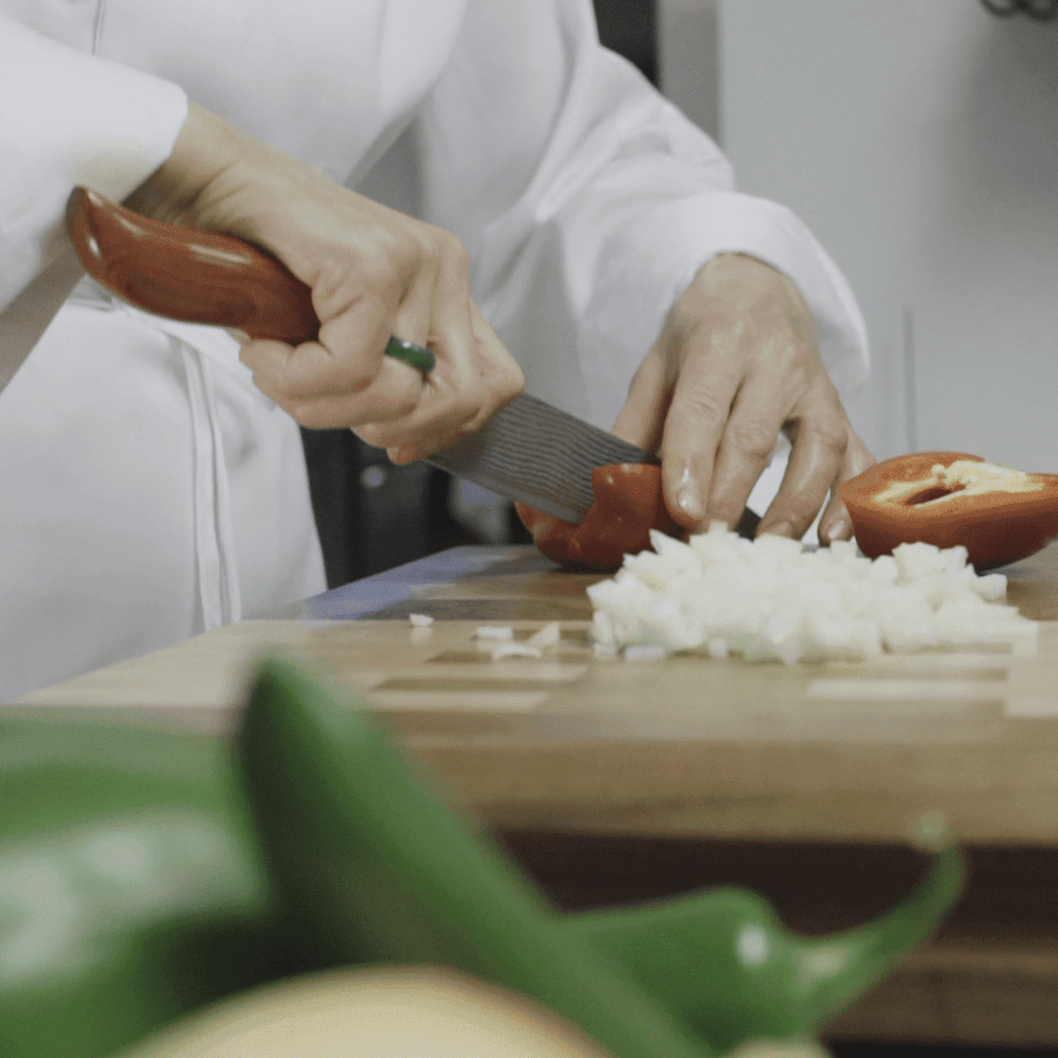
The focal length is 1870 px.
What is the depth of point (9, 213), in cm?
54.5
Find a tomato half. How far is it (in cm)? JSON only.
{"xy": [958, 507], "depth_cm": 66.9}
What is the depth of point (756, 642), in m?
0.541
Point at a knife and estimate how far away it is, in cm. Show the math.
Pixel: (288, 312)
Opposite edges: (68, 209), (751, 531)
Span in pixels = sqrt((751 - 68)^2 + (531 - 209)^2) = 755 px
True span: about 23.2 cm
Distance from the camera = focal length * true span / span in pixels = 1870 * 23.2 / 755 = 57.5 cm
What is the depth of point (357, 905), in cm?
27.5
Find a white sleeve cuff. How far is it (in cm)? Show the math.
Pixel: (674, 268)
Opposite edges: (591, 298), (839, 272)
Span in pixels = sqrt((839 - 591)^2 + (298 - 272)^2) = 249 px
True span: about 11.3 cm
Distance from the camera = focal length * true span / span in pixels = 1870 * 11.3 / 249 = 84.9 cm
